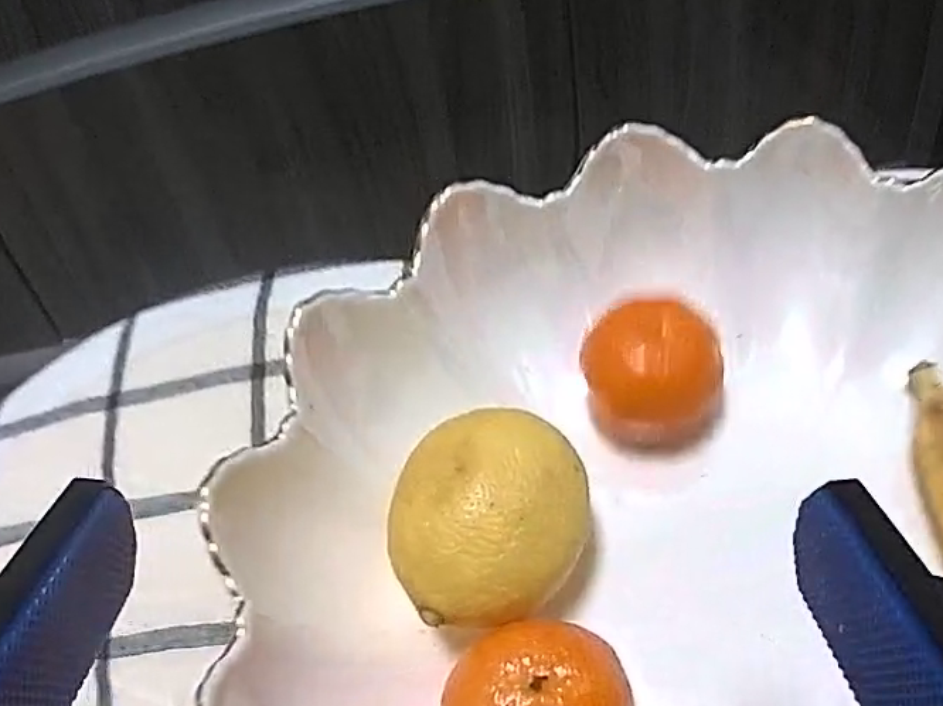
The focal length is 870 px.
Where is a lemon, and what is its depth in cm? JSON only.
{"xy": [493, 502], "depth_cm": 21.2}
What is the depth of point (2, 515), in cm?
29.6
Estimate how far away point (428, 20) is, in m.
0.726
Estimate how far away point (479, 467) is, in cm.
21.8
